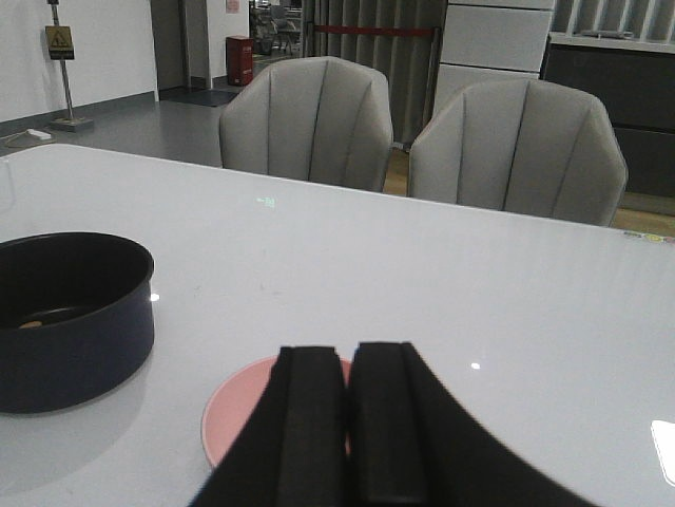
Which is the closer of the two, point x=126, y=303 or point x=409, y=184?
point x=126, y=303
Which is closer to the camera if you compare point x=673, y=395 and point x=352, y=114?
point x=673, y=395
Distance from camera: which is greater, point x=329, y=355 or point x=367, y=142?
point x=367, y=142
Depth estimate for point x=563, y=170, please. Report lengths in feet.
4.1 ft
